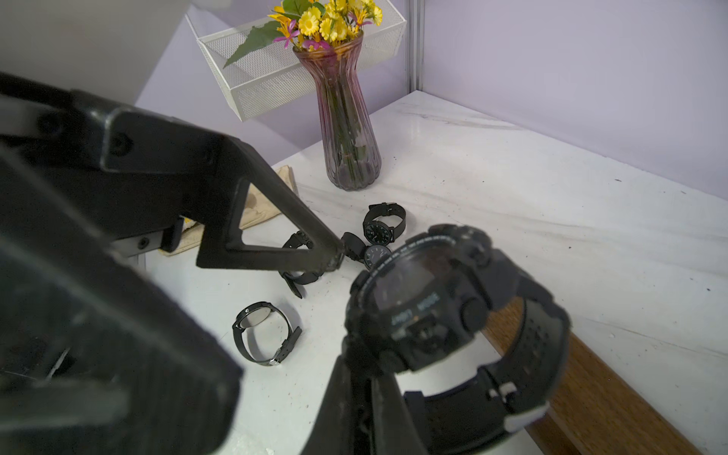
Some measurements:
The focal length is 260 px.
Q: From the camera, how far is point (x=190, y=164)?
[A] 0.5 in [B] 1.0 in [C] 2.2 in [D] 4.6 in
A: [D]
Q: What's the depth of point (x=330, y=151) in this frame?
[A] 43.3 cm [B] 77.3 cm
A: [A]
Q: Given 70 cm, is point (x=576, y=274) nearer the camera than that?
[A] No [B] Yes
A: [B]
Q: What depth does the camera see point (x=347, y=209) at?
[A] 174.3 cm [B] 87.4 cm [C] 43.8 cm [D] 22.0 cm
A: [C]
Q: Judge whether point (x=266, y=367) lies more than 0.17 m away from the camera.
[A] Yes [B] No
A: [A]
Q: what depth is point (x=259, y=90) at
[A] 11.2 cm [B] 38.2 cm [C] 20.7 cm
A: [B]
